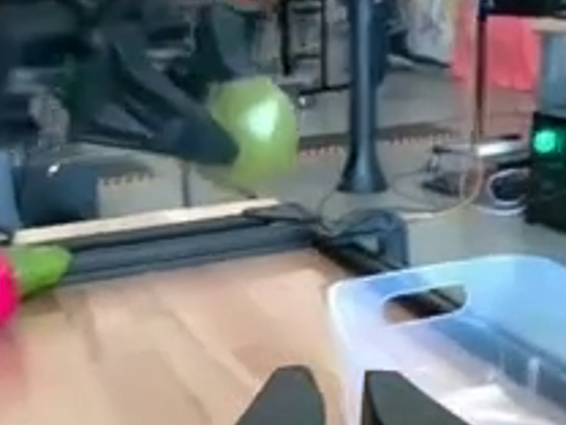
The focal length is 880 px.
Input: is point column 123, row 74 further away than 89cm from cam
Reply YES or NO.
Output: NO
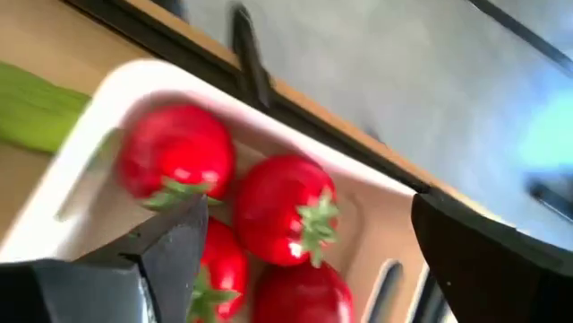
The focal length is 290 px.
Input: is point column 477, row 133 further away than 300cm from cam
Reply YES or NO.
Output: NO
